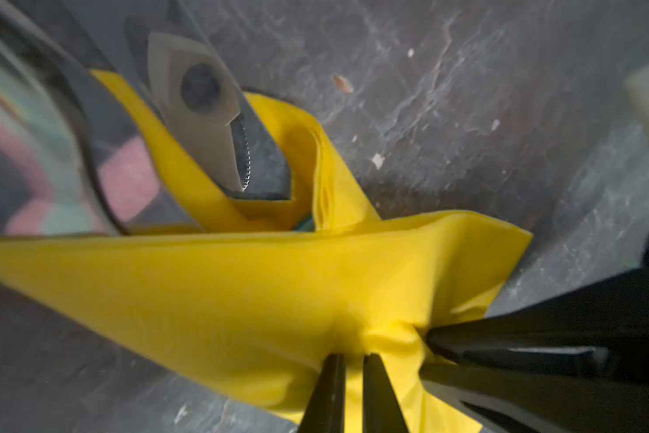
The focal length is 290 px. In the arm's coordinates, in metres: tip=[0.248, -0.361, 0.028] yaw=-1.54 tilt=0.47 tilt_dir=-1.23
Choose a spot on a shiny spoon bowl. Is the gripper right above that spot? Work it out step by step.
Shiny spoon bowl: at (39, 142)
Going straight down, the gripper lands at: (328, 336)
Gap right in the picture ≈ -0.063 m
Gap up in the picture ≈ 0.070 m
Picture right, in the arm's axes = (cos(yaw), sin(yaw)) = (cos(-1.54), sin(-1.54)) = (0.031, -1.000)
Picture up, in the arm's axes = (-sin(yaw), cos(yaw)) = (1.000, 0.031)
Move = gap right * picture right + gap up * picture up = -0.063 * (0.031, -1.000) + 0.070 * (1.000, 0.031) = (0.068, 0.065) m
New position = tip + move = (0.248, -0.361) + (0.068, 0.065) = (0.316, -0.296) m
Distance to move = sqrt(0.068^2 + 0.065^2) = 0.094 m
Lined up (within 0.02 m)? 0.094 >= 0.02, so no
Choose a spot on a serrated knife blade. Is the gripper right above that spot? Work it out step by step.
Serrated knife blade: at (212, 132)
Going straight down, the gripper lands at: (328, 336)
Gap right in the picture ≈ -0.030 m
Gap up in the picture ≈ 0.070 m
Picture right, in the arm's axes = (cos(yaw), sin(yaw)) = (cos(-1.54), sin(-1.54)) = (0.031, -1.000)
Picture up, in the arm's axes = (-sin(yaw), cos(yaw)) = (1.000, 0.031)
Move = gap right * picture right + gap up * picture up = -0.030 * (0.031, -1.000) + 0.070 * (1.000, 0.031) = (0.069, 0.032) m
New position = tip + move = (0.248, -0.361) + (0.069, 0.032) = (0.317, -0.329) m
Distance to move = sqrt(0.069^2 + 0.032^2) = 0.076 m
Lined up (within 0.02 m)? 0.076 >= 0.02, so no
